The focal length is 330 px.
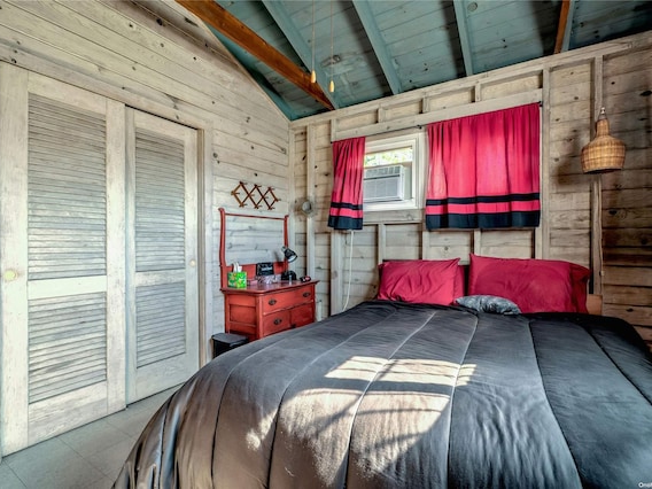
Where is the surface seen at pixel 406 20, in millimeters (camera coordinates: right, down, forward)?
(612, -1716, 2551)

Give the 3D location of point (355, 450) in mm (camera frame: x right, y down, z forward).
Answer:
(72, 524, 842)

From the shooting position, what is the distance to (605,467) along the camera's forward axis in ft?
2.25

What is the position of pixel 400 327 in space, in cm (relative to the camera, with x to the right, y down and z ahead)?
(38, 43, 172)

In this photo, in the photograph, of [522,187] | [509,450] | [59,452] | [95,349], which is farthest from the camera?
[522,187]

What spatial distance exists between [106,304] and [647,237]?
365 centimetres

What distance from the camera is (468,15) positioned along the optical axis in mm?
2441

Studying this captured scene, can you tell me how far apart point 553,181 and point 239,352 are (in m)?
2.57

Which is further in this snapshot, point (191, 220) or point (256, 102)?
point (256, 102)

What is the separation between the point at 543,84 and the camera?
2.59 m

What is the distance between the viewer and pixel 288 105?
3.65 m

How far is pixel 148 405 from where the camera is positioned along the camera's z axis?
2.26 metres

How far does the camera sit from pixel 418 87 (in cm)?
310

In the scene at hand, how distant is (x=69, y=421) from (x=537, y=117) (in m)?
3.80

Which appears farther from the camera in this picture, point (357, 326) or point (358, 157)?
point (358, 157)

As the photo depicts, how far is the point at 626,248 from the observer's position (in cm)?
237

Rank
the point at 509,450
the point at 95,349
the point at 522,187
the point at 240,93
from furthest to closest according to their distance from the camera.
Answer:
the point at 240,93 > the point at 522,187 > the point at 95,349 > the point at 509,450

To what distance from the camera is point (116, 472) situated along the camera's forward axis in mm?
1592

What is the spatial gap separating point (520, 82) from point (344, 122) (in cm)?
157

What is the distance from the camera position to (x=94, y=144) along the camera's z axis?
2.07 m

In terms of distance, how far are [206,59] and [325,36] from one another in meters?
1.04

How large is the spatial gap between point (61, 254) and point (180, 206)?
89 centimetres

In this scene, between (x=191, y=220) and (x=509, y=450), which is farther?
(x=191, y=220)
